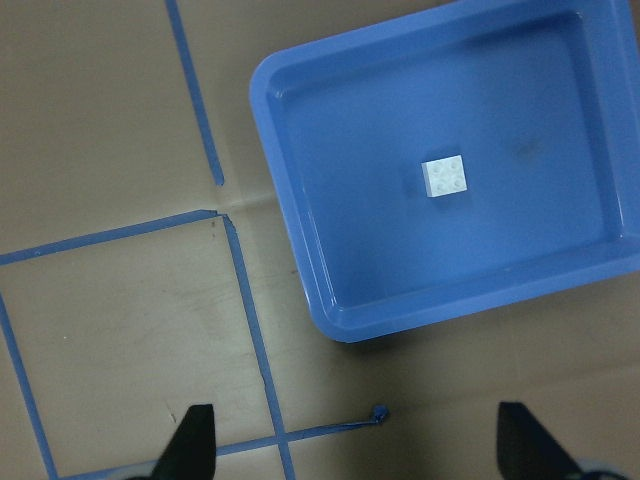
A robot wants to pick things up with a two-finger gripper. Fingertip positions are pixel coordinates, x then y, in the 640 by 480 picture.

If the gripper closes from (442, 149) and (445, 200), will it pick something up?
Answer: Yes

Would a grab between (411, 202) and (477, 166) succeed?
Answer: Yes

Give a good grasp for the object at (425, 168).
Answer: [[412, 183], [470, 169]]

